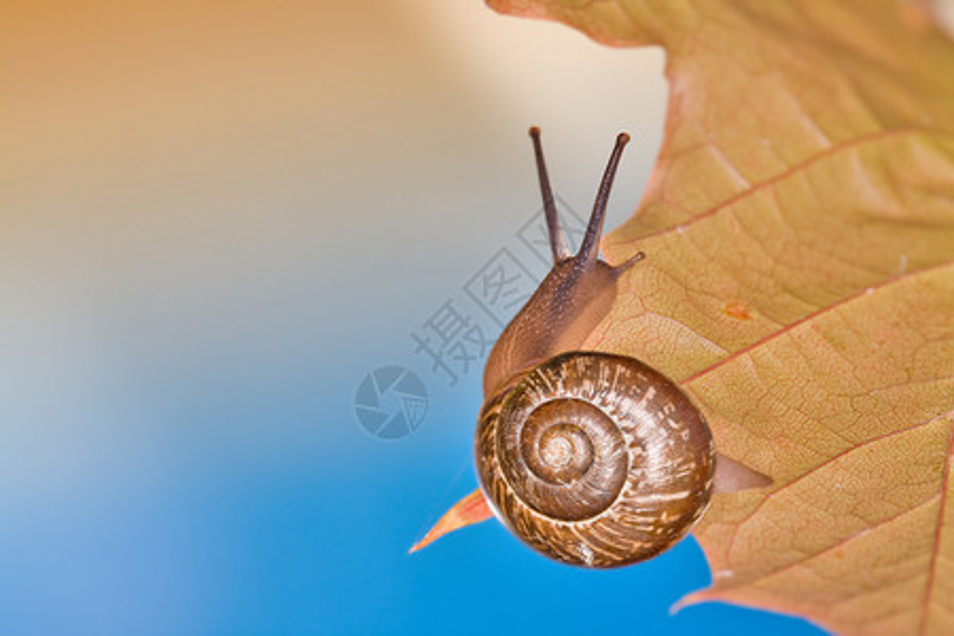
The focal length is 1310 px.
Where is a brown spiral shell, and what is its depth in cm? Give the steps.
Position in the image: (594, 461)
Endpoints: (478, 433), (711, 486)
Size in pixels = sqrt((711 - 478)^2 + (486 - 433)^2) = 239 px
Actual size: about 2.1 cm
Depth = focal length * actual size / size in pixels = 1310 * 2.1 / 239 = 11.5 cm
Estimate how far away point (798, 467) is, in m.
0.11
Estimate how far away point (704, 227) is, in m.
0.10
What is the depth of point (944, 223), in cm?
9.6
